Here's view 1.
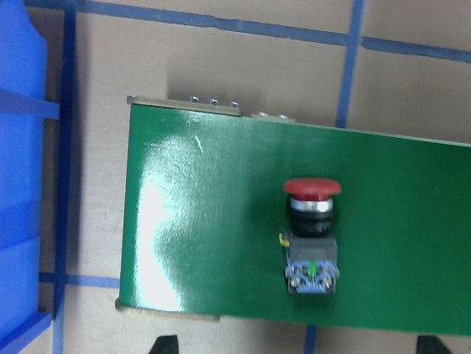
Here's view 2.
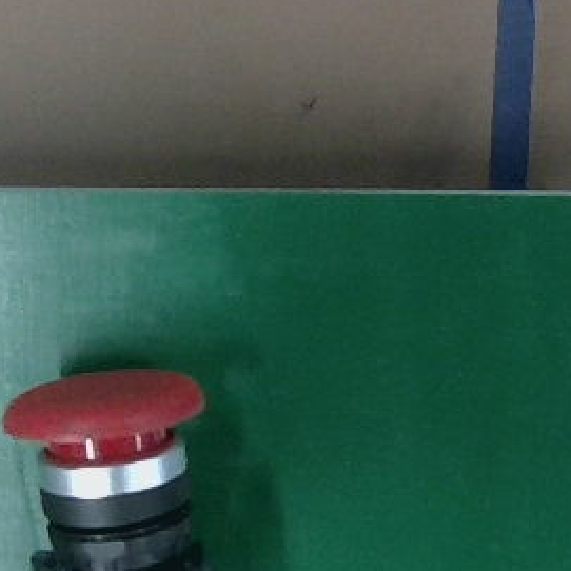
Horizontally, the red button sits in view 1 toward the right.
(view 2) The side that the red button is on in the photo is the left.
